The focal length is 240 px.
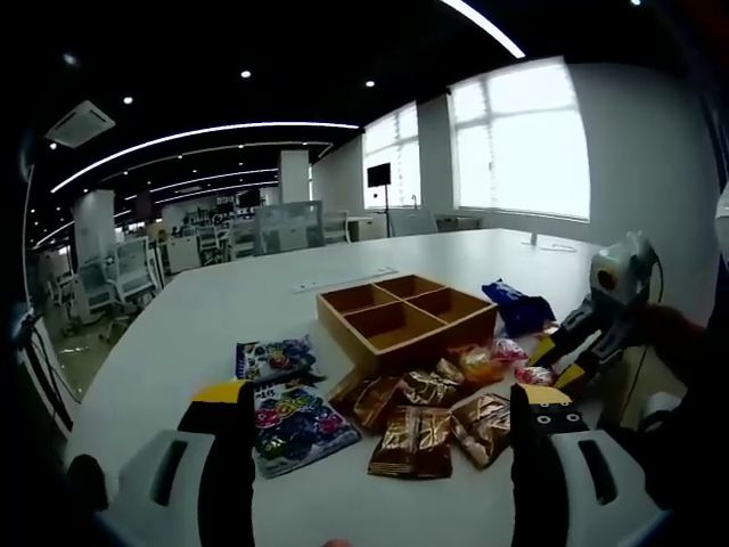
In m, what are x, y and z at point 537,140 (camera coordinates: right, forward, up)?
(1.635, 1.773, 1.396)

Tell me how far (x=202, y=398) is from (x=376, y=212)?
4.542m

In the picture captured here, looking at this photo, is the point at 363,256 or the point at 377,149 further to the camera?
the point at 377,149

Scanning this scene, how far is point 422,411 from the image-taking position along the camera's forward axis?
7.20 inches

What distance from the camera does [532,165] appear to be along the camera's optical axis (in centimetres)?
192.2

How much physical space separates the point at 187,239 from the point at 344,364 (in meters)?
5.685

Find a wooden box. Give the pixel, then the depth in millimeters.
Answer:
[404,313], 349 millimeters

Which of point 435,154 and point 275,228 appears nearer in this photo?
point 275,228

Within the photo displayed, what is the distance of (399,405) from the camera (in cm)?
19.5

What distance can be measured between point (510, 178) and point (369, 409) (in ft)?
9.024

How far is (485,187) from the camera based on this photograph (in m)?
2.505

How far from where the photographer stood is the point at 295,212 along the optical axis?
136.7 centimetres

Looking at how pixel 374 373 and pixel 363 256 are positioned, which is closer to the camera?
pixel 374 373

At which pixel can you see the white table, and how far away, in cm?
(228, 308), 44.5 cm

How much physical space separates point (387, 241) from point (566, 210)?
6.224 ft

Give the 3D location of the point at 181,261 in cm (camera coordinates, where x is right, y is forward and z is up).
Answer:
(-437.2, 394.7, 31.5)

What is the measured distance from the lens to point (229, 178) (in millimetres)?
5235

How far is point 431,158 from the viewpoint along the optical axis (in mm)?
3056

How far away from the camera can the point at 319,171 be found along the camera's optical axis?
20.440ft
